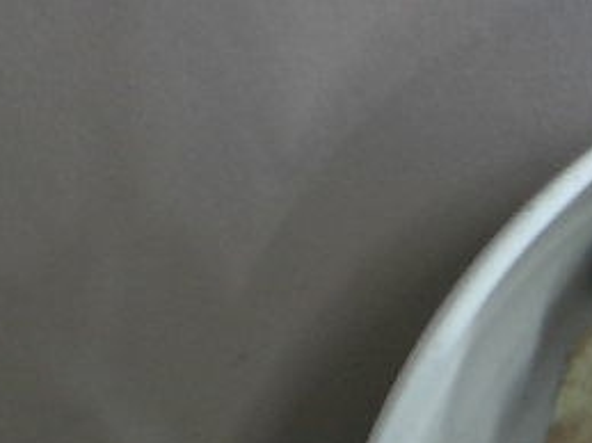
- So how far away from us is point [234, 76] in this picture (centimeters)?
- 16.2 centimeters
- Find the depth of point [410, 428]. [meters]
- 0.165 meters
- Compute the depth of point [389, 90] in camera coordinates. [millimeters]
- 170 millimeters
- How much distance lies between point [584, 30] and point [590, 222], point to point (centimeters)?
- 3.4 centimeters
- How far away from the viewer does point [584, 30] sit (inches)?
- 7.1 inches
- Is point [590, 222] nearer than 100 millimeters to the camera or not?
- no
